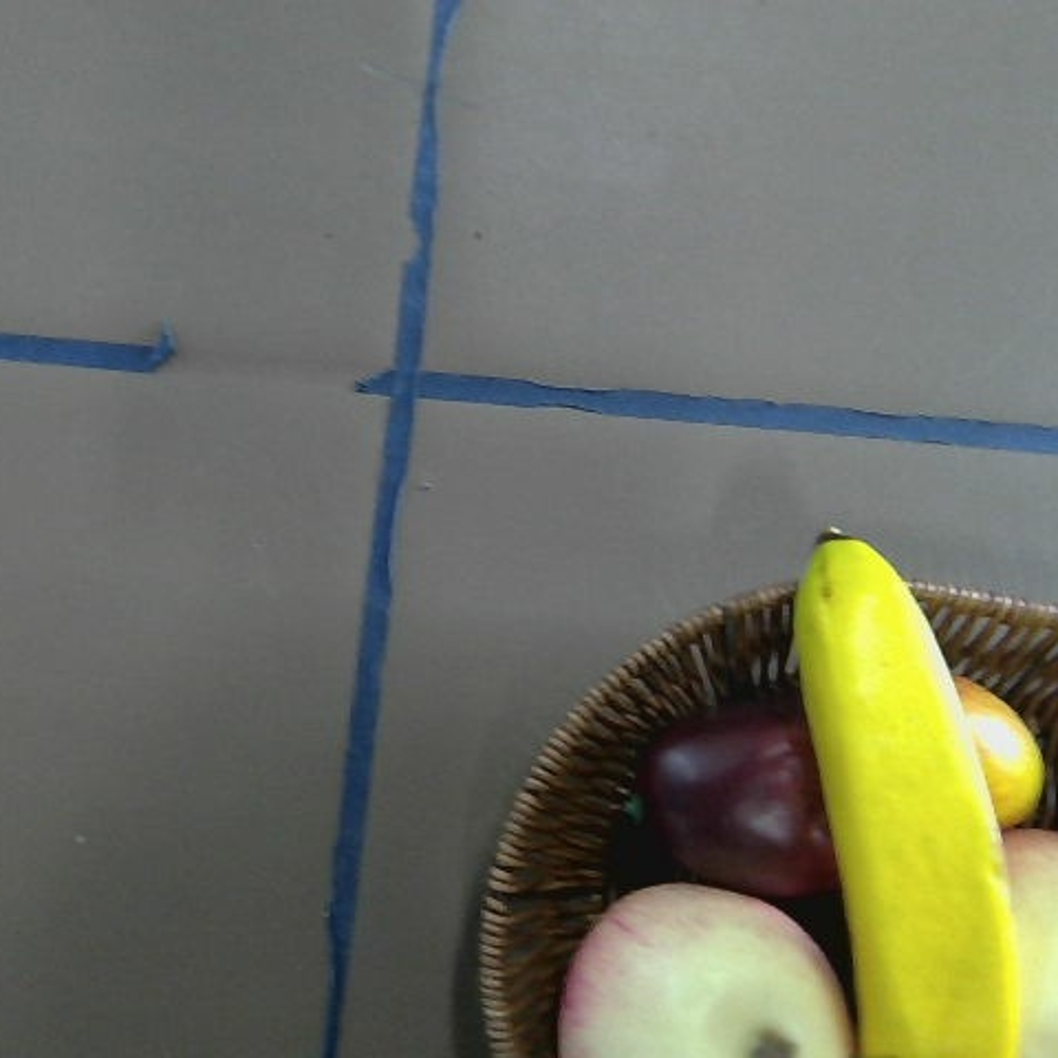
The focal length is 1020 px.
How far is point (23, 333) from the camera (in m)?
0.38
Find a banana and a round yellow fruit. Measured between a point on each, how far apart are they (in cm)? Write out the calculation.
Banana: at (913, 821), depth ≈ 26.0 cm
Round yellow fruit: at (1010, 759), depth ≈ 30.2 cm
Difference in the image plane ≈ 4.9 cm
Depth difference = 30.2 − 26.0 = 4.2 cm
Straight-line distance = √(difference in the image plane² + depth difference²) = √(4.9² + 4.2²) = 6.5 cm
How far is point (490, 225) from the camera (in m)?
0.38
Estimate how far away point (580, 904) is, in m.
0.34
